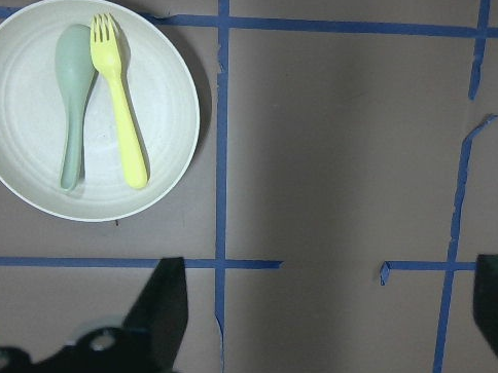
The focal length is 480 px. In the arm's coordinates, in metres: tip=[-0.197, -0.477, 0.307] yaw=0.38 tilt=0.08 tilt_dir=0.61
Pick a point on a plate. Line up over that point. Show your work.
Plate: at (14, 100)
Going straight down, the gripper lands at: (288, 133)
Offset right in the image ~ -0.248 m
Offset up in the image ~ 0.038 m
Image right, in the arm's axes = (cos(yaw), sin(yaw)) = (cos(0.38), sin(0.38)) = (0.929, 0.371)
Image up, in the arm's axes = (-sin(yaw), cos(yaw)) = (-0.371, 0.929)
Move = offset right * image right + offset up * image up = -0.248 * (0.929, 0.371) + 0.038 * (-0.371, 0.929) = (-0.244, -0.057) m
New position = tip + move = (-0.197, -0.477) + (-0.244, -0.057) = (-0.441, -0.534) m
Distance to move = sqrt((-0.244)**2 + (-0.057)**2) = 0.251 m
Lined up already (within 0.02 m)? 0.251 >= 0.02, so no
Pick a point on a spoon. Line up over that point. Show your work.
Spoon: at (74, 69)
Going straight down, the gripper lands at: (288, 133)
Offset right in the image ~ -0.185 m
Offset up in the image ~ 0.064 m
Image right, in the arm's axes = (cos(yaw), sin(yaw)) = (cos(0.38), sin(0.38)) = (0.929, 0.371)
Image up, in the arm's axes = (-sin(yaw), cos(yaw)) = (-0.371, 0.929)
Move = offset right * image right + offset up * image up = -0.185 * (0.929, 0.371) + 0.064 * (-0.371, 0.929) = (-0.196, -0.009) m
New position = tip + move = (-0.197, -0.477) + (-0.196, -0.009) = (-0.393, -0.486) m
Distance to move = sqrt((-0.196)**2 + (-0.009)**2) = 0.196 m
Lined up already (within 0.02 m)? 0.196 >= 0.02, so no
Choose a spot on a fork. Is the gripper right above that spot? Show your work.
Fork: at (104, 48)
Going straight down, the gripper lands at: (288, 133)
Offset right in the image ~ -0.157 m
Offset up in the image ~ 0.081 m
Image right, in the arm's axes = (cos(yaw), sin(yaw)) = (cos(0.38), sin(0.38)) = (0.929, 0.371)
Image up, in the arm's axes = (-sin(yaw), cos(yaw)) = (-0.371, 0.929)
Move = offset right * image right + offset up * image up = -0.157 * (0.929, 0.371) + 0.081 * (-0.371, 0.929) = (-0.176, 0.017) m
New position = tip + move = (-0.197, -0.477) + (-0.176, 0.017) = (-0.373, -0.460) m
Distance to move = sqrt((-0.176)**2 + 0.017**2) = 0.177 m
Lined up (within 0.02 m)? 0.177 >= 0.02, so no
